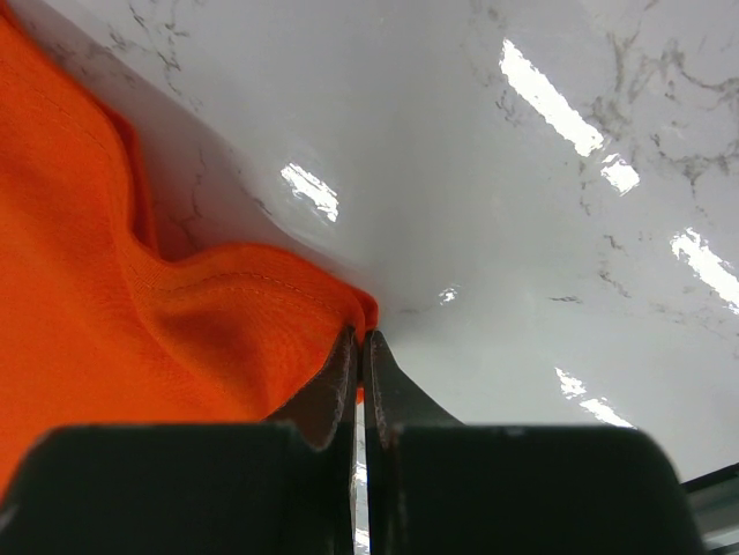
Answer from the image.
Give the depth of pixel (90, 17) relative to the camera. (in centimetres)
10.5
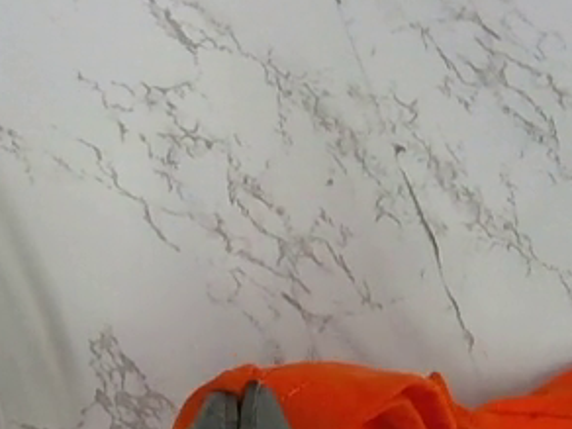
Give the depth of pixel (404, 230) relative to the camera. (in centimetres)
35.4
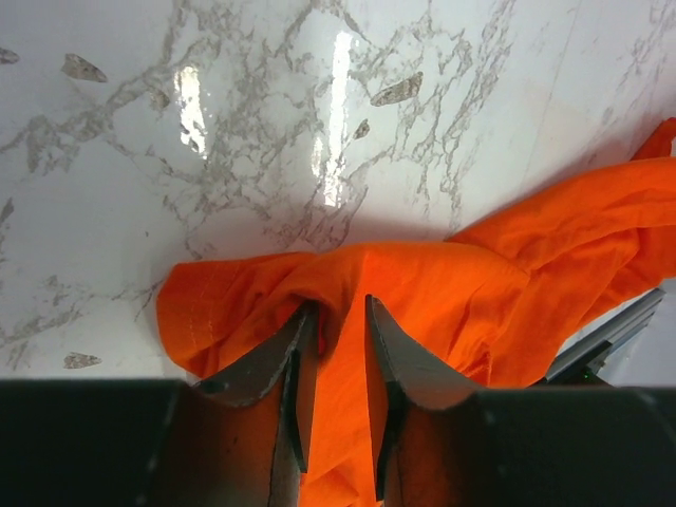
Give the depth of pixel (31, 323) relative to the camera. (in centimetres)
12.0
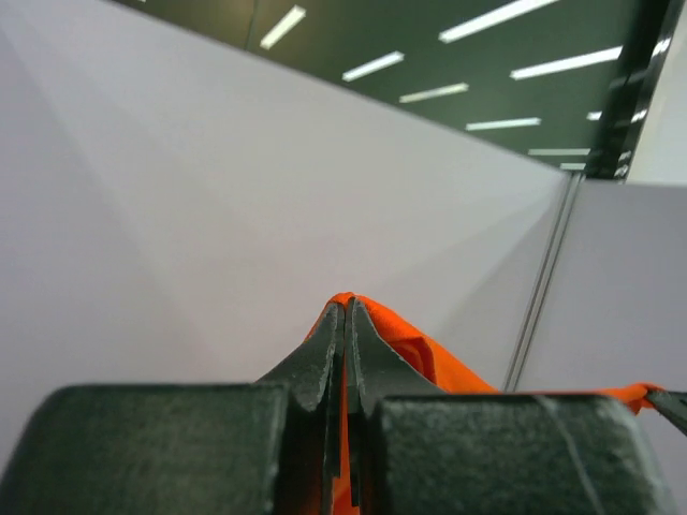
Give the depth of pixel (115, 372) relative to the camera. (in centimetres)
73.0
